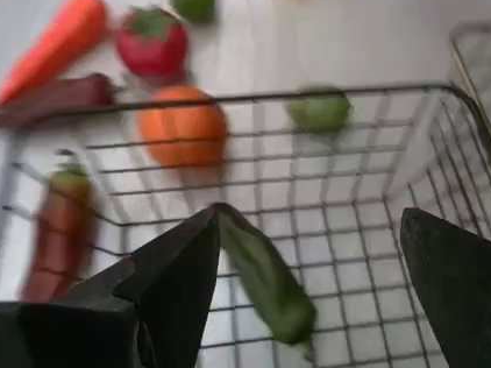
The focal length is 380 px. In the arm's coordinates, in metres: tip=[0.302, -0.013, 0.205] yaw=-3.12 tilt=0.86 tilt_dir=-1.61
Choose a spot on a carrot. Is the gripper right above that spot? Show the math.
Carrot: pixel (75, 34)
Where the gripper would land: (272, 317)
Gap right in the image ≈ -0.201 m
Gap up in the image ≈ 0.256 m
Image right, in the arm's axes = (cos(yaw), sin(yaw)) = (cos(-3.12), sin(-3.12)) = (-1.000, -0.022)
Image up, in the arm's axes = (-sin(yaw), cos(yaw)) = (0.022, -1.000)
Move = gap right · image right + gap up · image up = -0.201 · (-1.000, -0.022) + 0.256 · (0.022, -1.000) = (0.207, -0.252) m
Target = tip + move = (0.302, -0.013) + (0.207, -0.252) = (0.509, -0.265) m
Distance to move = √(0.207² + (-0.252)²) = 0.326 m
Lined up (within 0.02 m)? 0.326 ≥ 0.02, so no
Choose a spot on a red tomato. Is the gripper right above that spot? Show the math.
Red tomato: pixel (151, 42)
Where the gripper would land: (272, 317)
Gap right in the image ≈ -0.111 m
Gap up in the image ≈ 0.218 m
Image right, in the arm's axes = (cos(yaw), sin(yaw)) = (cos(-3.12), sin(-3.12)) = (-1.000, -0.022)
Image up, in the arm's axes = (-sin(yaw), cos(yaw)) = (0.022, -1.000)
Move = gap right · image right + gap up · image up = -0.111 · (-1.000, -0.022) + 0.218 · (0.022, -1.000) = (0.116, -0.216) m
Target = tip + move = (0.302, -0.013) + (0.116, -0.216) = (0.418, -0.229) m
Distance to move = √(0.116² + (-0.216)²) = 0.245 m
Lined up (within 0.02 m)? 0.245 ≥ 0.02, so no
